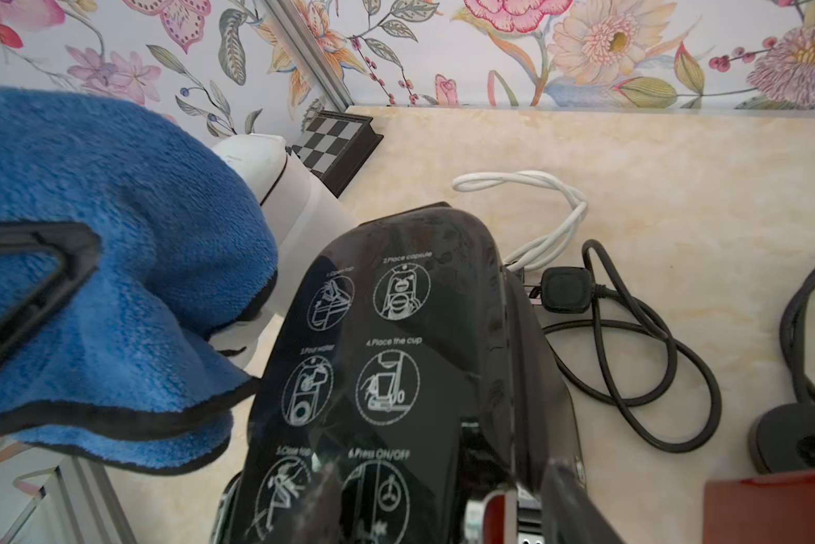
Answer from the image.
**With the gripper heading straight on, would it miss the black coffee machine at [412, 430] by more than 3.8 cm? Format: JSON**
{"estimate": false}

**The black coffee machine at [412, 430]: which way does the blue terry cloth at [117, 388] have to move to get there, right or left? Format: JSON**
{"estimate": "right"}

